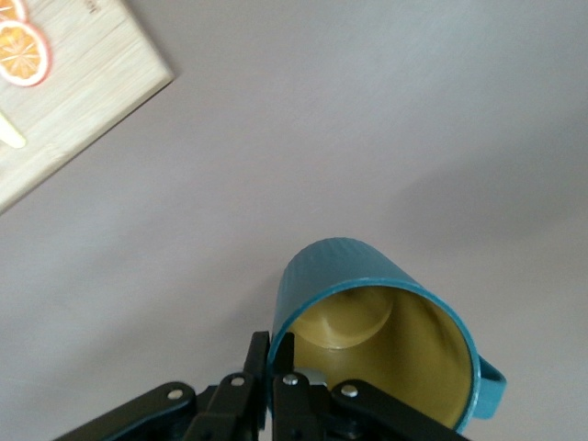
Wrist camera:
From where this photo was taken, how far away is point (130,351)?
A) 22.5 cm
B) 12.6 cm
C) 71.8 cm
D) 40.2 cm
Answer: D) 40.2 cm
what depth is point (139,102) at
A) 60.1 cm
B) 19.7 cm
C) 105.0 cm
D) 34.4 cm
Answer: D) 34.4 cm
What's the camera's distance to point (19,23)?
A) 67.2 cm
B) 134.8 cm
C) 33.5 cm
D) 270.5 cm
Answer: C) 33.5 cm
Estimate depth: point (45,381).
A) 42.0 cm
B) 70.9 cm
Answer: A) 42.0 cm
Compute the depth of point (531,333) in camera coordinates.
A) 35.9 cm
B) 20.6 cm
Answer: A) 35.9 cm
